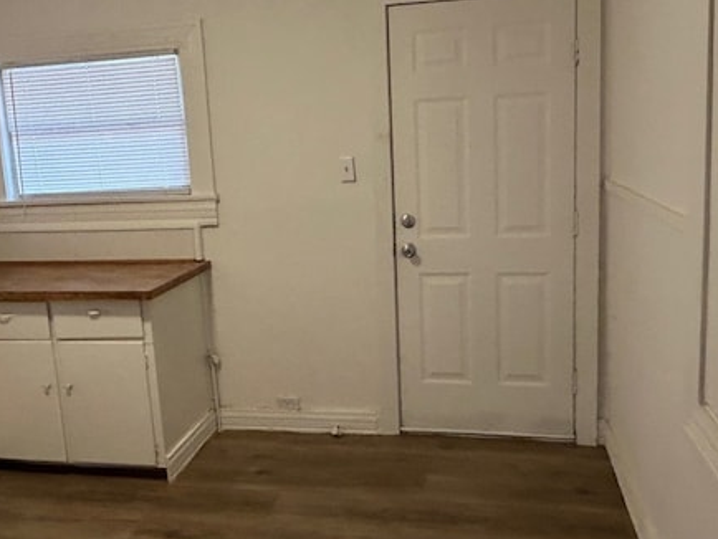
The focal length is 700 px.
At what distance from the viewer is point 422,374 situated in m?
3.39

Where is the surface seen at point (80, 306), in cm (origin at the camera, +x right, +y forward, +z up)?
(-119, 294, -16)

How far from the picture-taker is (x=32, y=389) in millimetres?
3078

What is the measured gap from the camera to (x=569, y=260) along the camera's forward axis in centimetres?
315

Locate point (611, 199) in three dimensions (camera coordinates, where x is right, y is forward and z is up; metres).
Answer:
(1.05, 2.94, 0.29)

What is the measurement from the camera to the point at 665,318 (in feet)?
6.97

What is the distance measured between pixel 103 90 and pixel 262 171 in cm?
92

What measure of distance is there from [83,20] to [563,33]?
225 cm

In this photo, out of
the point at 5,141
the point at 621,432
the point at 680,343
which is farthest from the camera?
the point at 5,141

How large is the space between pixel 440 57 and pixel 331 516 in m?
1.98

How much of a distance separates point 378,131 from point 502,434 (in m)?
1.54

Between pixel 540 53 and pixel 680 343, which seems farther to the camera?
pixel 540 53

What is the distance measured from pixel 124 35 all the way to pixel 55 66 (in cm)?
44

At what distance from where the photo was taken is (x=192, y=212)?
3.40 meters

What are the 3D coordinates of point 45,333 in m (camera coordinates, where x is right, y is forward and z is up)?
(-1.37, 3.01, -0.28)

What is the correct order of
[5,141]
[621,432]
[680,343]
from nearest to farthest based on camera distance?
[680,343] → [621,432] → [5,141]

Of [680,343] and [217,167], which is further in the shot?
[217,167]

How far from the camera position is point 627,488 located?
2.77m

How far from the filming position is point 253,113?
3.26 metres

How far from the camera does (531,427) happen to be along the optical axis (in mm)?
3343

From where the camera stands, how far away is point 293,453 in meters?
3.29

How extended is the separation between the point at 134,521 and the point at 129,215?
1.47 m
